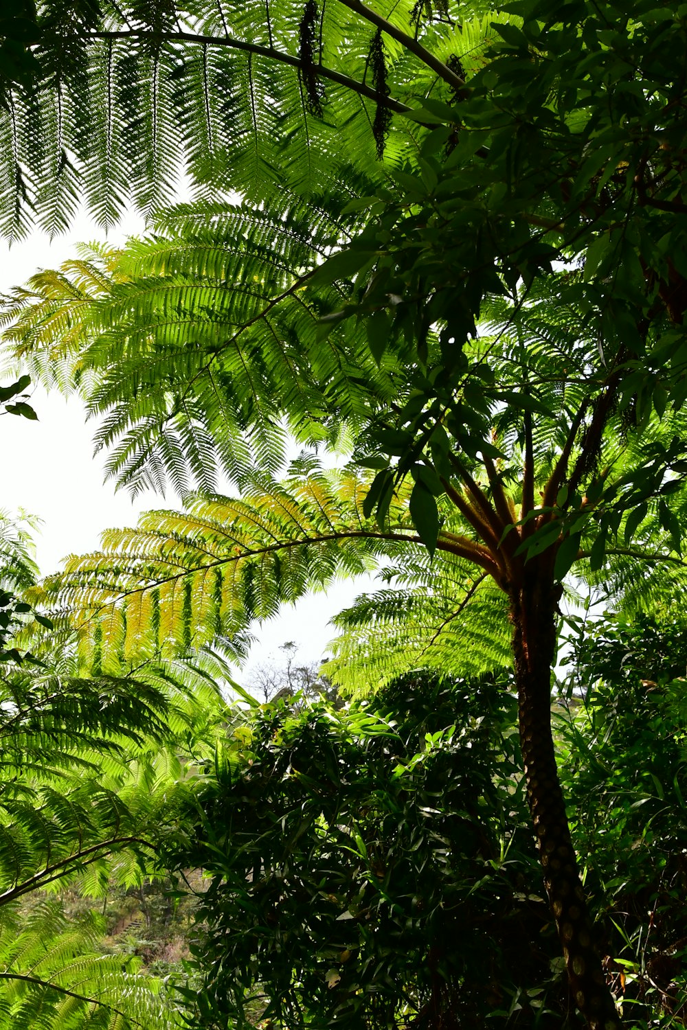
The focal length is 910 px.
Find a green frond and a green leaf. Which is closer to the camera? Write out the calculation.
Green frond: at (220, 566), depth ≈ 487.5 cm
Green leaf: at (424, 515), depth ≈ 187.9 cm
Compare the depths: 187.9 < 487.5
Answer: green leaf
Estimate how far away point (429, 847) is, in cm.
377.4
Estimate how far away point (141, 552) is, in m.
4.902
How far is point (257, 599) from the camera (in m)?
4.810
